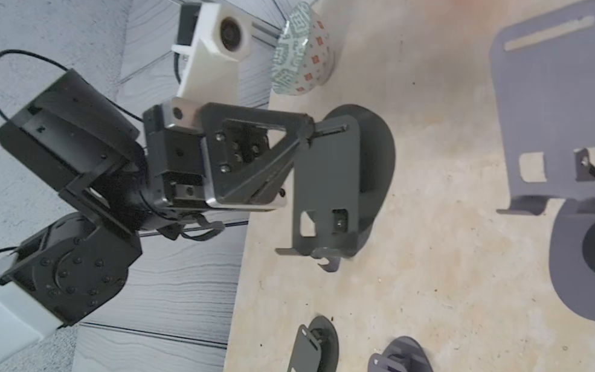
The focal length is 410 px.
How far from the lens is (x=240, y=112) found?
0.955ft

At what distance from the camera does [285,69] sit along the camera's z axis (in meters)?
0.627

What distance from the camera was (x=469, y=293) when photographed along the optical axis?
0.285 meters

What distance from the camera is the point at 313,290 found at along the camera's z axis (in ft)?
1.649

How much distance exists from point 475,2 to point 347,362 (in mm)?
346

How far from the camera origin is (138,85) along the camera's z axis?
79.1 cm

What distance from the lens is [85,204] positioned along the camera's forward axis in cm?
34.0

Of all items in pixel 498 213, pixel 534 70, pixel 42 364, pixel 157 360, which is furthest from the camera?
pixel 157 360

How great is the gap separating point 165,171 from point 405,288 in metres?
0.210

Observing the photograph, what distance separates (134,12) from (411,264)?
25.88 inches

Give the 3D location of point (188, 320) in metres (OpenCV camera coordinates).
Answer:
(-0.187, 0.231, 0.786)

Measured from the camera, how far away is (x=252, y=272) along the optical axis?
699mm

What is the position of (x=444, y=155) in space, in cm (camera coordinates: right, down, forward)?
(13.1, -2.5, 34.5)

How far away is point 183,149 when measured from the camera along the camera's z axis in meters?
0.289

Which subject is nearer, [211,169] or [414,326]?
[211,169]

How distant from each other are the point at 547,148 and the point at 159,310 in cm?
72.6

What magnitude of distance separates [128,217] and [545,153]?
0.301 meters

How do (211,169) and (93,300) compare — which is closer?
(211,169)

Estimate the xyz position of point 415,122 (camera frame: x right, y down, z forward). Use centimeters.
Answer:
(11.8, -5.8, 39.4)

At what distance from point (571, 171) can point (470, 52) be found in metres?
0.210

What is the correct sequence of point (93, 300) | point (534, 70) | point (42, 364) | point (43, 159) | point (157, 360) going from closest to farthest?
point (534, 70)
point (43, 159)
point (93, 300)
point (42, 364)
point (157, 360)

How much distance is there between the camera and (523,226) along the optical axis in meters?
0.256

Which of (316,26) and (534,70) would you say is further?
(316,26)
